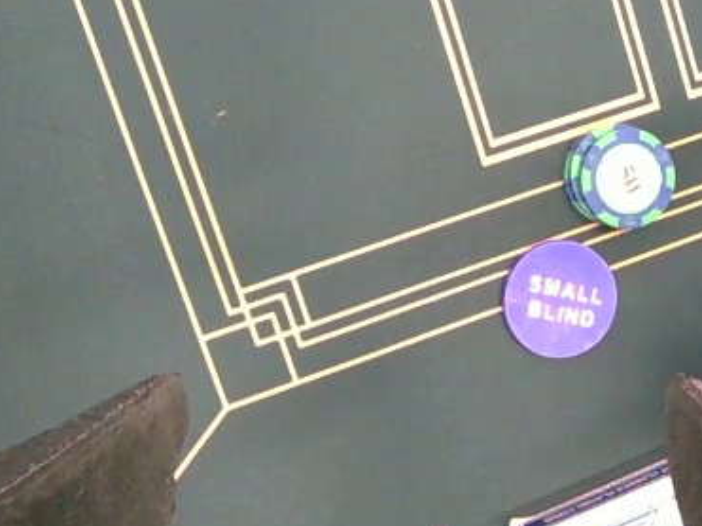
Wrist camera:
Looking at this photo, what's the depth of the small-blind disc? A rough figure will do. Spell it out.
Answer: thirty-three centimetres
Edge to edge, how wide is the small-blind disc? A rough figure will do. Spell it out.
Answer: five centimetres
